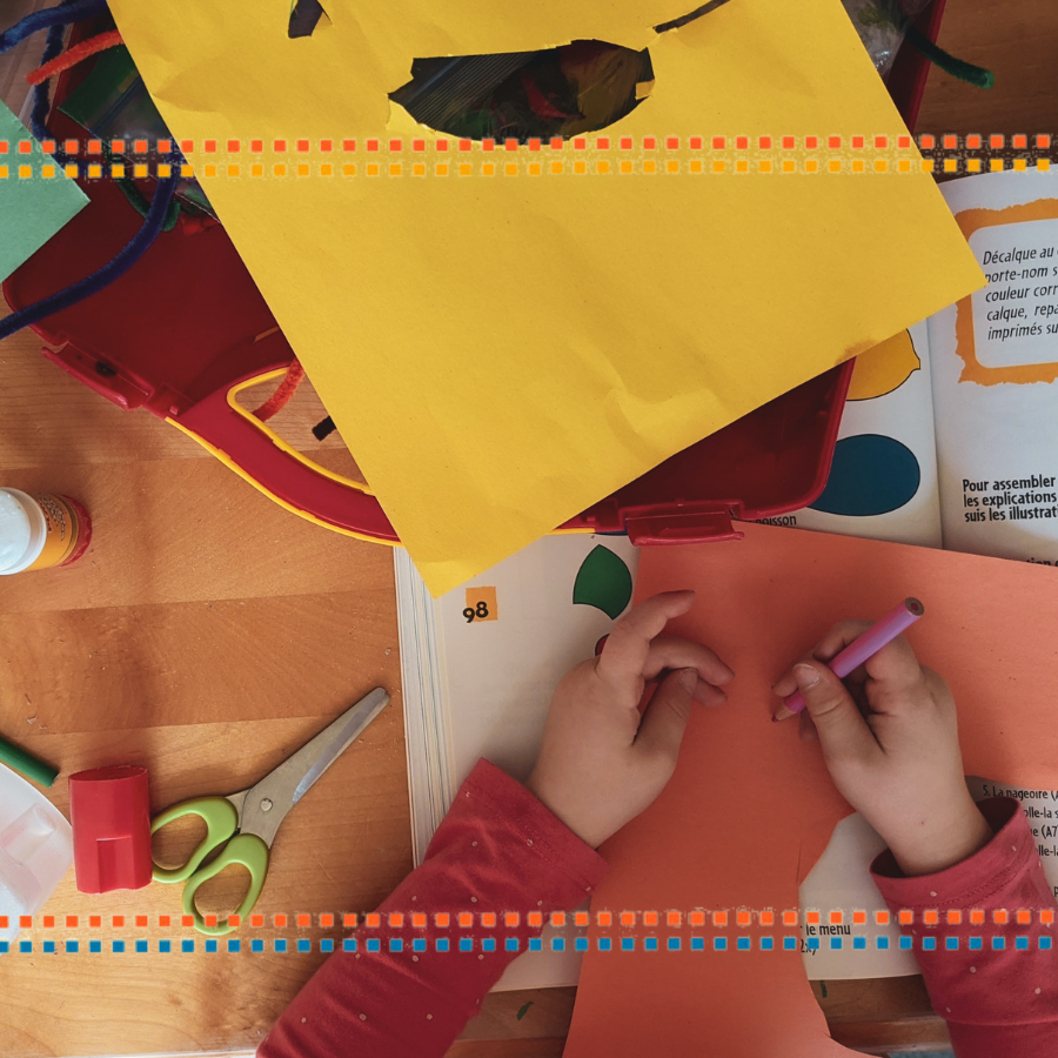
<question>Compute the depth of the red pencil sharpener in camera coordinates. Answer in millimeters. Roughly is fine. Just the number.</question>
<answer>465</answer>
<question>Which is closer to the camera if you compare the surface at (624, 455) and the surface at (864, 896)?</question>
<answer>surface at (624, 455)</answer>
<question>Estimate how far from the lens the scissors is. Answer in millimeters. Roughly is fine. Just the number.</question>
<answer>475</answer>
